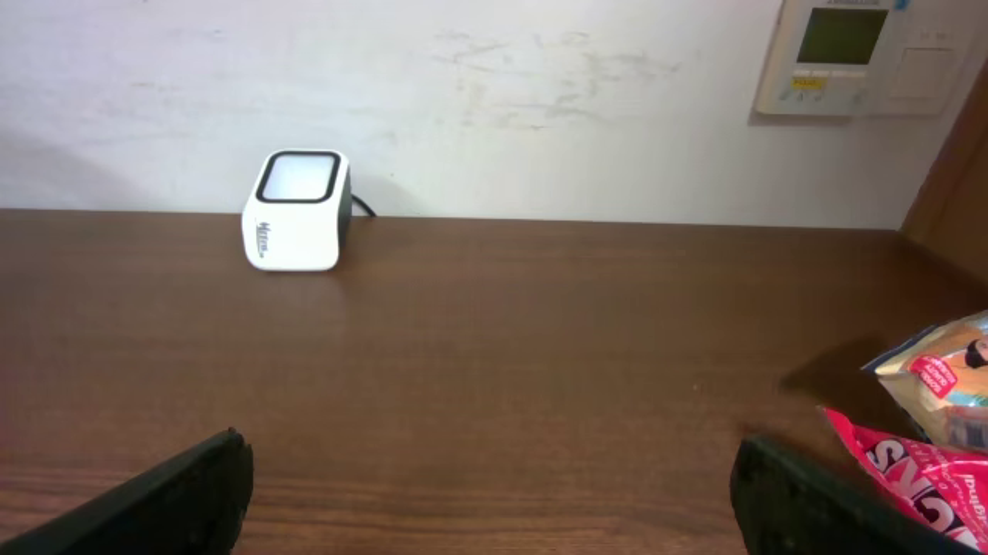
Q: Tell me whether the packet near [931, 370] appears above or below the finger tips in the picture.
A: In the picture, the packet near [931, 370] is above the finger tips.
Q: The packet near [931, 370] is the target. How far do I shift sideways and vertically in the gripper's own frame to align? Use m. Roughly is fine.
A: You'd move 0.26 metres right and 0.10 metres down.
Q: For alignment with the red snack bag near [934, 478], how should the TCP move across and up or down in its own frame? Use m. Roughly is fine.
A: Go 0.22 metres right and 0.12 metres down.
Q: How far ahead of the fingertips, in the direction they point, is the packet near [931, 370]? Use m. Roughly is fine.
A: Roughly 0.17 metres ahead of the tips.
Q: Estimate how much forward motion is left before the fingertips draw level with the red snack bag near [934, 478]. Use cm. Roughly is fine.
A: 11 centimetres in the pointing direction.
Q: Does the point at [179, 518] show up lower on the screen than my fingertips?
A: Yes.
